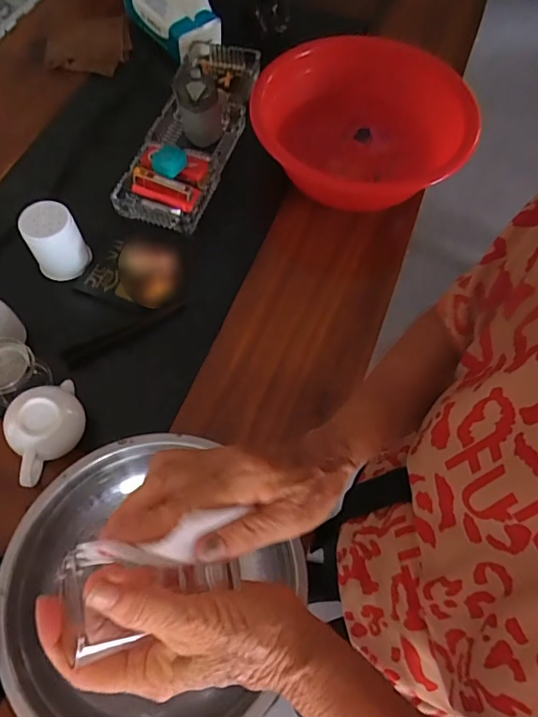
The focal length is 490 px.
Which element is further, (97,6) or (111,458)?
(97,6)

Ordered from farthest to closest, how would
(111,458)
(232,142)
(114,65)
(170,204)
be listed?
(114,65)
(232,142)
(170,204)
(111,458)

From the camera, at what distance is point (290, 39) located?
87.5 centimetres

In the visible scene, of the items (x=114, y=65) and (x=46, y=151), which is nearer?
(x=46, y=151)

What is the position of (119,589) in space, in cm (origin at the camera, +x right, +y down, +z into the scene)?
(-6.8, 10.6, 22.6)

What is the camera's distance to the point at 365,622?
396 millimetres

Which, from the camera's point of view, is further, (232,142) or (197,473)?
(232,142)

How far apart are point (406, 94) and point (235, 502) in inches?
27.56

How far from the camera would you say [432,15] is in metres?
0.936

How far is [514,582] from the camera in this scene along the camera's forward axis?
27.1cm

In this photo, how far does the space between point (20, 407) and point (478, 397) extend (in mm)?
437

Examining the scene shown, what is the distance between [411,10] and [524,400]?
950 mm

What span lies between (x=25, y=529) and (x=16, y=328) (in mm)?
244

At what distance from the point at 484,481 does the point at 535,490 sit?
0.118ft

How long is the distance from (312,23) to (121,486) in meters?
0.883

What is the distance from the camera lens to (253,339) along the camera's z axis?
611 mm

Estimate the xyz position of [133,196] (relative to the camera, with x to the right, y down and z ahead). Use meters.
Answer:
(-0.184, -0.220, 0.671)

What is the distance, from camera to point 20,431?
1.620 feet

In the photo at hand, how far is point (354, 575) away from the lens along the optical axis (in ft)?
1.360

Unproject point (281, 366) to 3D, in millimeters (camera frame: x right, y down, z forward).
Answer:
(15, 10, 599)

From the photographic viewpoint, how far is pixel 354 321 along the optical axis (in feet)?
2.086

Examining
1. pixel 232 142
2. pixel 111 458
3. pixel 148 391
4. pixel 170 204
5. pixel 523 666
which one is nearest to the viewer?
pixel 523 666

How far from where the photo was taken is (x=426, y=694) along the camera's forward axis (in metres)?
0.353
